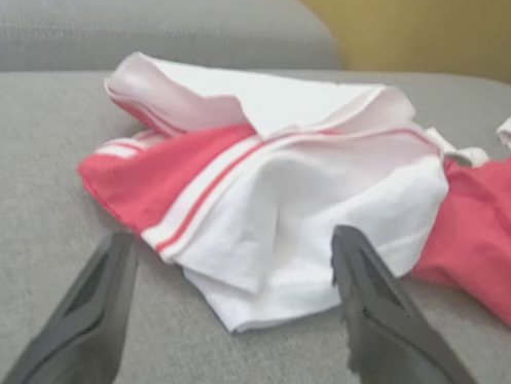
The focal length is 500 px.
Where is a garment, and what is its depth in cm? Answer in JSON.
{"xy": [291, 198], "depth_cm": 20.8}
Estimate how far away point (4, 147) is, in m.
0.258
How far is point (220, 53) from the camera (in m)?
0.614
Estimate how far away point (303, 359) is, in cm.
19.3
